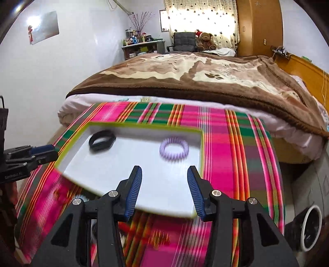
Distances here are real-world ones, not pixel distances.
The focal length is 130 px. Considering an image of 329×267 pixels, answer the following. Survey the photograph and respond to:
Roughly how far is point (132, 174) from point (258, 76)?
122.5 cm

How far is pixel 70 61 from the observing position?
3.429 feet

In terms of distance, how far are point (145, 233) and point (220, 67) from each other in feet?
3.79

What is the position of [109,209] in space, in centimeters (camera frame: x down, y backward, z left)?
(4.2, -6.0, 3.2)

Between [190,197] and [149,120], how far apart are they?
0.21 metres

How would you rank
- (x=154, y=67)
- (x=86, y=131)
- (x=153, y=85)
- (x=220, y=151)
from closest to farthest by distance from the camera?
(x=220, y=151), (x=86, y=131), (x=153, y=85), (x=154, y=67)

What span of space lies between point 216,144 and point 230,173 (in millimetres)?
68

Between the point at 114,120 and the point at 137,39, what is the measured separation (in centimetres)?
251.7

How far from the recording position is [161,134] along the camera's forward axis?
0.822 feet

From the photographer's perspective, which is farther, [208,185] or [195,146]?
[195,146]

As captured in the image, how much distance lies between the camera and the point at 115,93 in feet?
1.81

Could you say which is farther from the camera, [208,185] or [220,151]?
[220,151]

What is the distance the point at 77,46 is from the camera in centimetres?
102.5

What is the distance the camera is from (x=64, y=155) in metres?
0.22

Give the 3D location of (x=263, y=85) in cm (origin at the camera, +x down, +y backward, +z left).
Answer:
(-35.4, -60.8, -68.6)

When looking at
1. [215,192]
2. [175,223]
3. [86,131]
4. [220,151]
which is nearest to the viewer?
[215,192]

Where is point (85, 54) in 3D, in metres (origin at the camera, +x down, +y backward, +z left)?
(-1.164, -1.212, 1.088)

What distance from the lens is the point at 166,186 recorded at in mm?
186

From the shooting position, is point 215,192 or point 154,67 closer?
point 215,192

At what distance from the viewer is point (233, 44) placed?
5.195 feet

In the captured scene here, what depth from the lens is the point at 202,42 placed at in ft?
5.73

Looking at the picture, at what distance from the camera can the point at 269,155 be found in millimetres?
191

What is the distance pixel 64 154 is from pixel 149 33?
275.7 centimetres
